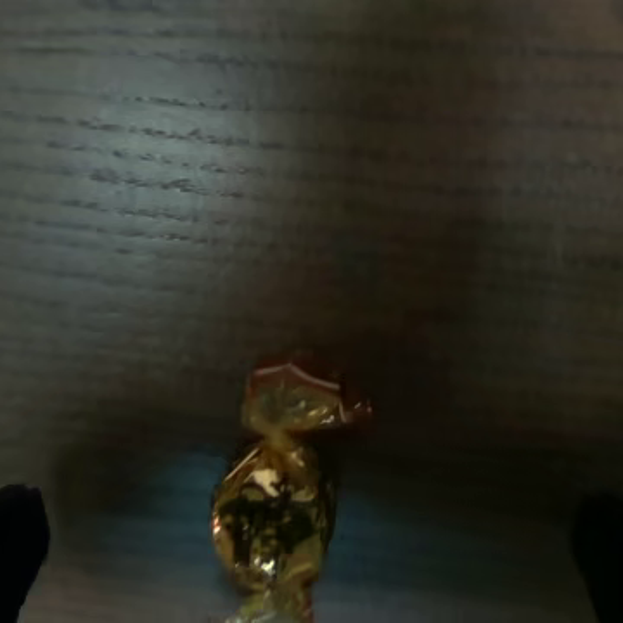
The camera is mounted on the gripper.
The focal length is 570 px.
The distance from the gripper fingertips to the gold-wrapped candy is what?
1.2 cm

